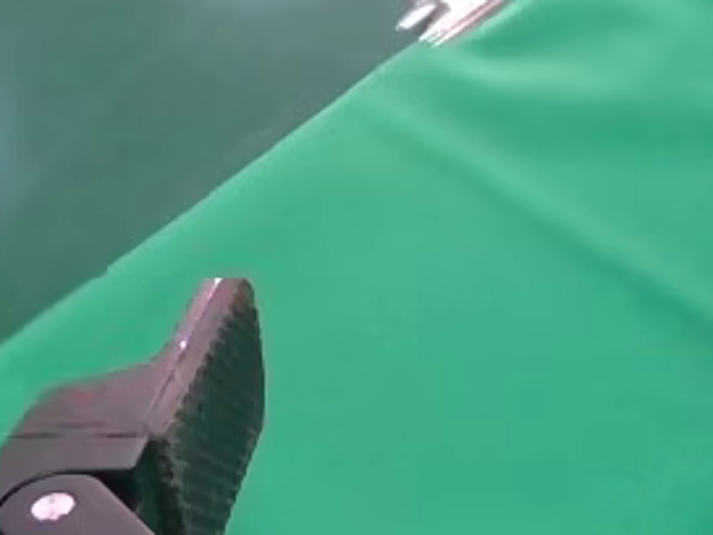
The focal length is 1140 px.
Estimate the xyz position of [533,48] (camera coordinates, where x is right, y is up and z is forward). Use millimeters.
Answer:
(113, 138, 711)

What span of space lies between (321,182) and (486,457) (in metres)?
0.183

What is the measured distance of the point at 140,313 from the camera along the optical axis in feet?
1.904

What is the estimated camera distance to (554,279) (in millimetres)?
604

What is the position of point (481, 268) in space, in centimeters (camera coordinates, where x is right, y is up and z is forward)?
(6.8, -0.1, 60.6)

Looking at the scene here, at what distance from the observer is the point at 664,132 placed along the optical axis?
26.68 inches

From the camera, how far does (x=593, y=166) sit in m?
0.655

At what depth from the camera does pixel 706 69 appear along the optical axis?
715 millimetres

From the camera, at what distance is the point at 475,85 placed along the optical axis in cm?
68.7

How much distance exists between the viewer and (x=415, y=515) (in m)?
0.521

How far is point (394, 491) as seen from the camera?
0.528 meters

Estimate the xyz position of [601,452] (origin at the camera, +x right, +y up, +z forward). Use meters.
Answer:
(0.120, -0.090, 0.545)

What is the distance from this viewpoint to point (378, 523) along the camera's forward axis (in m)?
0.519
